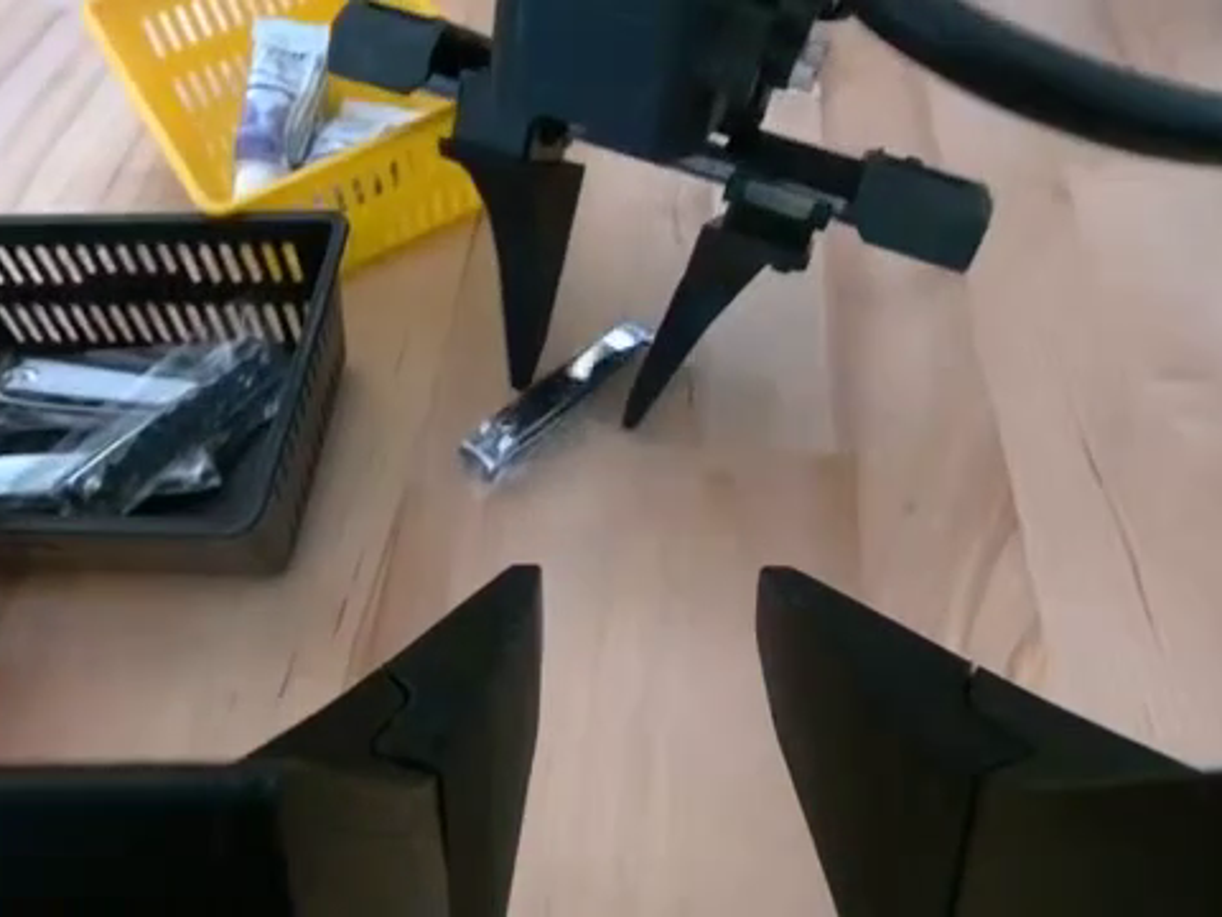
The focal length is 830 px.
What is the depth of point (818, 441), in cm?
25.8
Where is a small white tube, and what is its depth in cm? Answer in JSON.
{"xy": [286, 80], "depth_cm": 33.1}
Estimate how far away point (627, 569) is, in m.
0.237
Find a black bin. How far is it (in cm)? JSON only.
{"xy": [54, 284], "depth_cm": 26.9}
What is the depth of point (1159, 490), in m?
0.243
